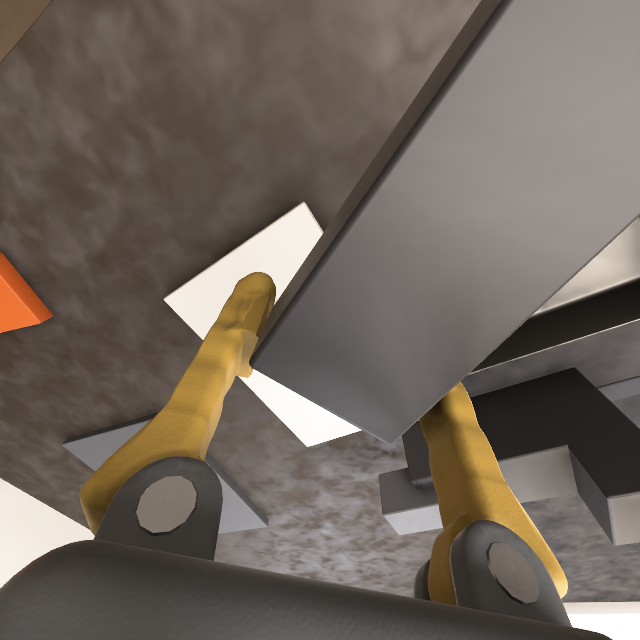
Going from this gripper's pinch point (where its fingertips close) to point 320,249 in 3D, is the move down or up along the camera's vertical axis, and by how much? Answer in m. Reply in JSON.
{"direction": "up", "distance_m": 0.022}

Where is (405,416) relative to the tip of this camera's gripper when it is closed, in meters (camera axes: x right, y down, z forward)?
(0.019, 0.029, -0.045)

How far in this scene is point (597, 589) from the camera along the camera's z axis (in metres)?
0.637

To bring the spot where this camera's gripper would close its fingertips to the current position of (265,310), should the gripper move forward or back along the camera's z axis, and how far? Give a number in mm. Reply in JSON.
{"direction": "back", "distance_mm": 23}

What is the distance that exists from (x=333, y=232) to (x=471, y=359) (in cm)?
5.2

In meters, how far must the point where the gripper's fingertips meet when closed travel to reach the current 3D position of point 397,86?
0.217

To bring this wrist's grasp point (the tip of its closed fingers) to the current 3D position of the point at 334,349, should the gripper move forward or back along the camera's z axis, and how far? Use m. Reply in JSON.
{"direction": "back", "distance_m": 0.055}

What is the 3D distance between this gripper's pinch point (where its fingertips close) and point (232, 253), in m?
0.200

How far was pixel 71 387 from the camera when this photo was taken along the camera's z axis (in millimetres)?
438

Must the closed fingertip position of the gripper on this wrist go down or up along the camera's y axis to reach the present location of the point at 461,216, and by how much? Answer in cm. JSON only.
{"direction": "up", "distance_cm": 2.5}

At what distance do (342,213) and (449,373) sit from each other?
56 mm

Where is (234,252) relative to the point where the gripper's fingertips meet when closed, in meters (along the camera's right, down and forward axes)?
(-0.095, -0.070, 0.160)

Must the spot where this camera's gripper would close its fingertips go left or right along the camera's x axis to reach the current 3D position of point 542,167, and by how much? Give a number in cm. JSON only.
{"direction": "right", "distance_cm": 4.0}

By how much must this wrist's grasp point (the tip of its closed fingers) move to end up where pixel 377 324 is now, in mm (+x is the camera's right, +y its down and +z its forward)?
(7, 0, -58)

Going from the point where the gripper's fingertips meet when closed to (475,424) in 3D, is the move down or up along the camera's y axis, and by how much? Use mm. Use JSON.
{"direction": "down", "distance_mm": 31}

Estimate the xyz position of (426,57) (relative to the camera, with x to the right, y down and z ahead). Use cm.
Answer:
(8.1, -20.0, 22.1)

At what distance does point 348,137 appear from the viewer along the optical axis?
25.1 cm

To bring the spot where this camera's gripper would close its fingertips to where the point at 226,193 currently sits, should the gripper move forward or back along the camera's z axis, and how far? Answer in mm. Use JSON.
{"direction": "forward", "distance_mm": 146}

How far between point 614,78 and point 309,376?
0.092m

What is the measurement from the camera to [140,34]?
0.226 meters
